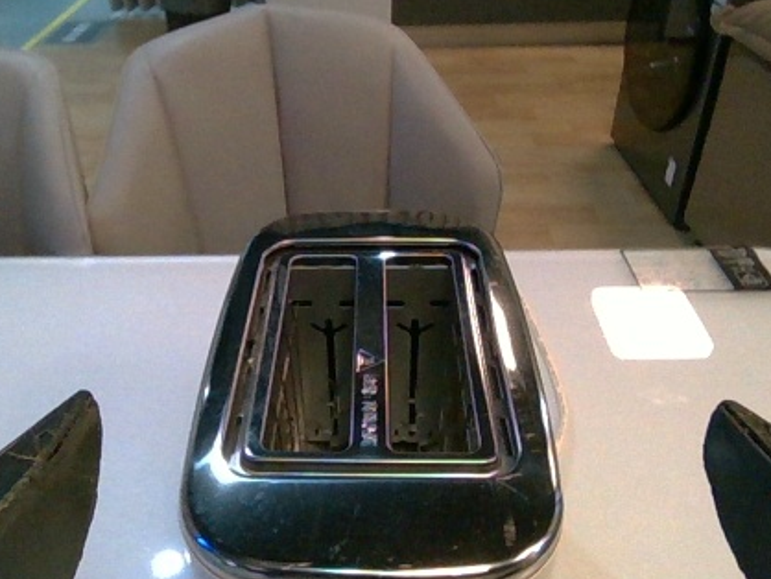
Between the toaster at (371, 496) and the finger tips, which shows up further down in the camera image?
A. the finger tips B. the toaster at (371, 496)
B
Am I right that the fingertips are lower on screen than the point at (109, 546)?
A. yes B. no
B
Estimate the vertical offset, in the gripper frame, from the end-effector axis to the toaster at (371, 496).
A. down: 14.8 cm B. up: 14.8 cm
A
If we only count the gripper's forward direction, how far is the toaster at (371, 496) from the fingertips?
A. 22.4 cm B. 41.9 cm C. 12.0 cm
C
